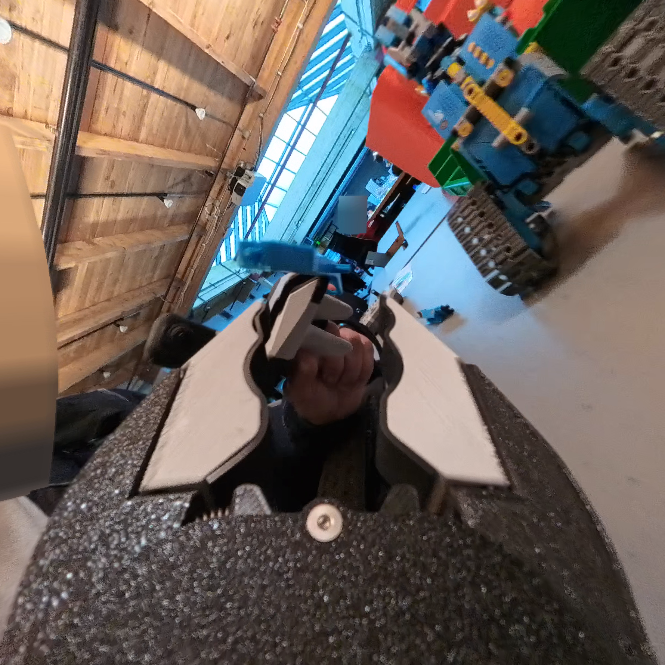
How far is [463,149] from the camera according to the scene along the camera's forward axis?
224mm

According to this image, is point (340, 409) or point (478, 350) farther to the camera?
point (340, 409)

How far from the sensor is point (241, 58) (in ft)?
13.086

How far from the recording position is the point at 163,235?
15.393 ft

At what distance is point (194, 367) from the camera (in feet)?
0.299

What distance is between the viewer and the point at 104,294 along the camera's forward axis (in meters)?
4.467

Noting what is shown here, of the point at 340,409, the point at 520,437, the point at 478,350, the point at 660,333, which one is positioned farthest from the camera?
the point at 340,409

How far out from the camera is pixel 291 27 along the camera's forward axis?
4015 mm

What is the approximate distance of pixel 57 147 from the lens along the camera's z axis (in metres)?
2.304

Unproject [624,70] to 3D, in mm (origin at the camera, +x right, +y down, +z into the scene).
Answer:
(162, -146, 168)

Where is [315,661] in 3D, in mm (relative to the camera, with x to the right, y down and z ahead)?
(-2, 42, 38)

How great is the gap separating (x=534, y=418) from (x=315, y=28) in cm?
567.2

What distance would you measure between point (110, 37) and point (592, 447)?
407.1 cm

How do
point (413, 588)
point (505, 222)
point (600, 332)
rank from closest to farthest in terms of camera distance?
point (413, 588)
point (600, 332)
point (505, 222)

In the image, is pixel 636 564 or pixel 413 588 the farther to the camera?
pixel 636 564

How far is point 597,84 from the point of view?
0.588ft

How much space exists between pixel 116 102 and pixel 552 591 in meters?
4.295

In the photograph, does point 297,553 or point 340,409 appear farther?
point 340,409

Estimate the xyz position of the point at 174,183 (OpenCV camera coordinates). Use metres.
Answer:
(-2.342, -2.215, 4.425)

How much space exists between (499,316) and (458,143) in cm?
14.5

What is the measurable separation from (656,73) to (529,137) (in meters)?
0.058

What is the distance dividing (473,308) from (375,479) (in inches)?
7.51

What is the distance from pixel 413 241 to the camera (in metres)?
0.809
